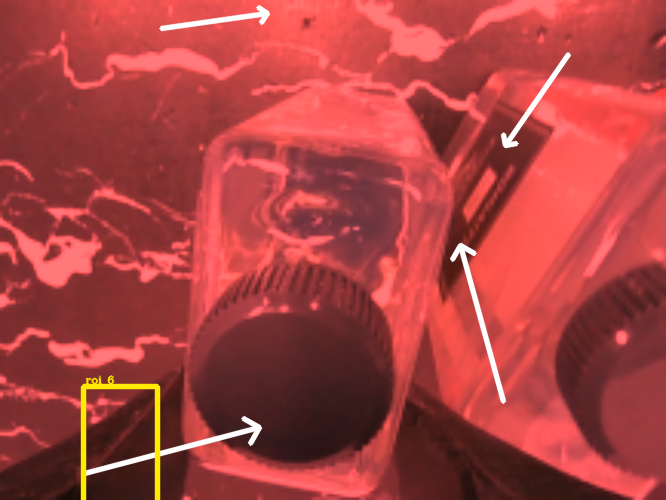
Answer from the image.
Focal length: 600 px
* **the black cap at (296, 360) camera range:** 9.6 cm.
